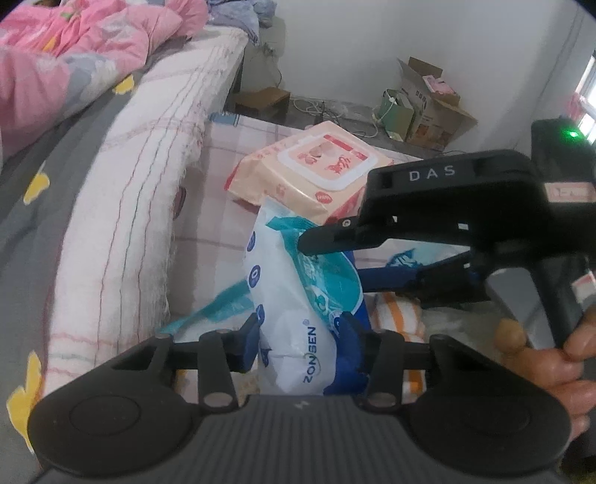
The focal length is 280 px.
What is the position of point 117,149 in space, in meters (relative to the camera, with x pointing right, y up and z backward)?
(-0.195, 0.111, -0.233)

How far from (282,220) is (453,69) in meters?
1.856

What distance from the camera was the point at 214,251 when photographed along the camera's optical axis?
24.1 cm

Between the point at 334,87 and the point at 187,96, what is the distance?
1505mm

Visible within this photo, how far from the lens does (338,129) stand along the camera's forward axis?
337 mm

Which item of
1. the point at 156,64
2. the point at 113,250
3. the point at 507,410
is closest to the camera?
the point at 507,410

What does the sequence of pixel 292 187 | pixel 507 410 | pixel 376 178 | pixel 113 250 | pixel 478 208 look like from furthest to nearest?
pixel 292 187, pixel 113 250, pixel 376 178, pixel 478 208, pixel 507 410

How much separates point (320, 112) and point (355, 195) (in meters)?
1.416

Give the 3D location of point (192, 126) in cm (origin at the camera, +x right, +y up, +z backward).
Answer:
(-12.5, 14.7, -28.0)

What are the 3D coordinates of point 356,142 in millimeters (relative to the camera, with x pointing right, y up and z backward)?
(70, 139, -324)

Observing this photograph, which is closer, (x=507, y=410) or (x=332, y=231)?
(x=507, y=410)

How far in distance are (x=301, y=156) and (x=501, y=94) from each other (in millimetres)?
1536

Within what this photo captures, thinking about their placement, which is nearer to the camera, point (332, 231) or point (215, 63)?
point (332, 231)

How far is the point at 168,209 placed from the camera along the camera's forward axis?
19.8cm

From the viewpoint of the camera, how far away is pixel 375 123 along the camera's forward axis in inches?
60.07

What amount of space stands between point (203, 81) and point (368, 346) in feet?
1.541

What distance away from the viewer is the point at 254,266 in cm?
16.6

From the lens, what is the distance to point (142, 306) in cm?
14.3

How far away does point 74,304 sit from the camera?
128mm

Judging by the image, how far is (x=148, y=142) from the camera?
0.754 feet

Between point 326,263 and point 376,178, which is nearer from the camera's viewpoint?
point 376,178

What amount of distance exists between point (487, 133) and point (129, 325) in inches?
67.71

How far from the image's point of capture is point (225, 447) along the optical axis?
0.143 ft
